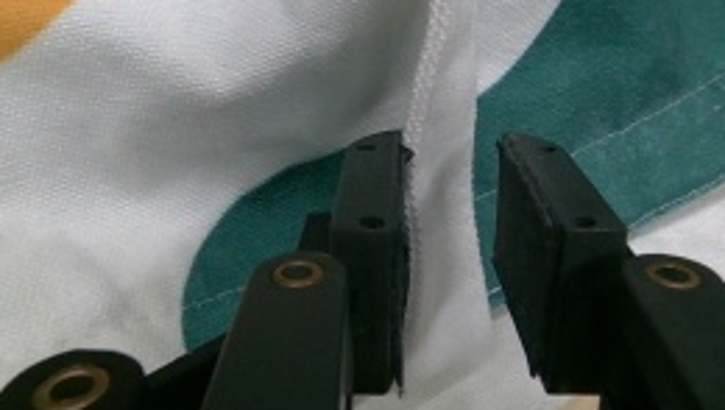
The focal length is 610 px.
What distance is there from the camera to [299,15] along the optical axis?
0.12m

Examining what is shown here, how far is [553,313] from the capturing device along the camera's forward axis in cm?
8.1

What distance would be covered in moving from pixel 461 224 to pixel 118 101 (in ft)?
0.22

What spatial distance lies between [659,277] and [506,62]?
0.282 ft

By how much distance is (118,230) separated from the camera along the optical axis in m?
0.13

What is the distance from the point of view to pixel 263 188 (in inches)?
5.12

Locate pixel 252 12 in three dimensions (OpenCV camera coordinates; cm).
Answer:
(-2.1, -3.7, 11.8)

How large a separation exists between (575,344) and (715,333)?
0.02m

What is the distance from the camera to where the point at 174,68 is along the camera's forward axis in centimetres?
11.4

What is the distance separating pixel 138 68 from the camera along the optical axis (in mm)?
112

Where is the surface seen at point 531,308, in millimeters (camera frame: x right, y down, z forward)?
(25, 15, 88)

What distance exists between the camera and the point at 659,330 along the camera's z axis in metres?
0.06

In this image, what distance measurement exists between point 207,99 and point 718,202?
132 millimetres

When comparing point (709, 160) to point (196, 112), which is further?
point (709, 160)

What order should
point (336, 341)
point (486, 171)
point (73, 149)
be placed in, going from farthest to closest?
1. point (486, 171)
2. point (73, 149)
3. point (336, 341)

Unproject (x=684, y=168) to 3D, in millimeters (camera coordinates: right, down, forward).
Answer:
(85, -10, 153)

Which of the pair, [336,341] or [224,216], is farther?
[224,216]

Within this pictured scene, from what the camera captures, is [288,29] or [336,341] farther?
[288,29]

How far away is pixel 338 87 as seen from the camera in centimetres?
13.2

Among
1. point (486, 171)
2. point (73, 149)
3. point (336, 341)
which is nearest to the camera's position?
point (336, 341)

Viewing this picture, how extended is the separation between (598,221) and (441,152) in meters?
0.03

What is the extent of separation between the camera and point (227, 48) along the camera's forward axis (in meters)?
0.12
